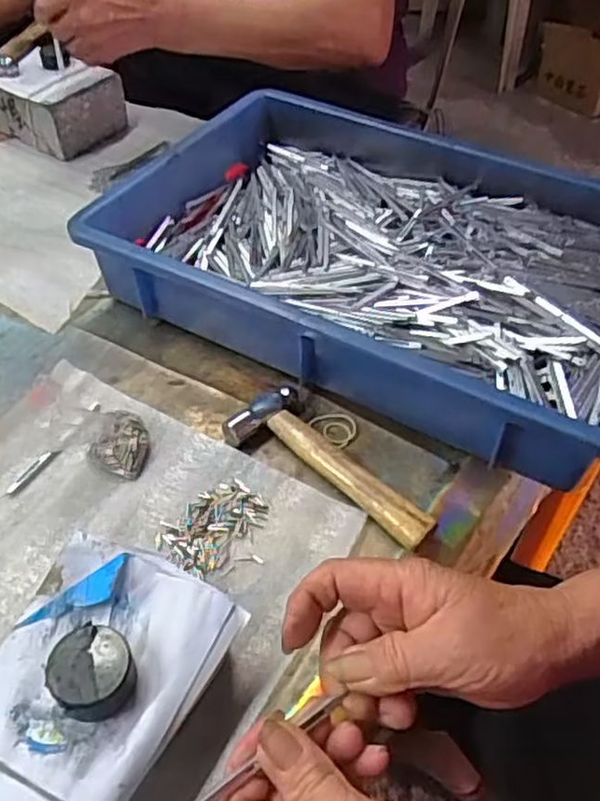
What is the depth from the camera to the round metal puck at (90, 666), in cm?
32.1
